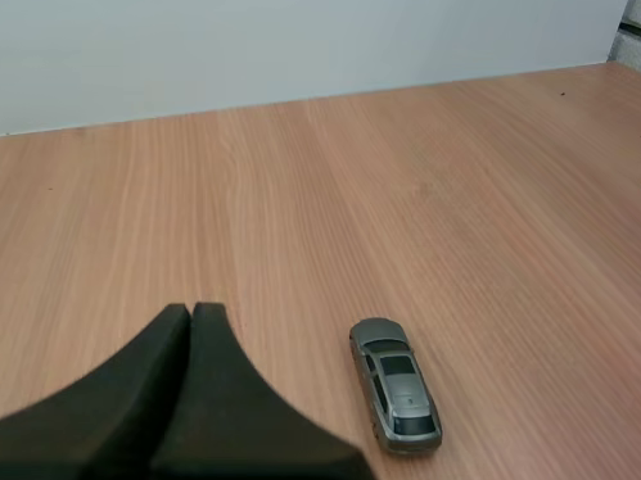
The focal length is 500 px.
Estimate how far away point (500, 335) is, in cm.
25.7
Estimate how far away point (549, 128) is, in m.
0.42
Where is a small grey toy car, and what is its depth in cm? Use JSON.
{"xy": [405, 415], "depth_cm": 20.6}
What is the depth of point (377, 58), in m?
0.48
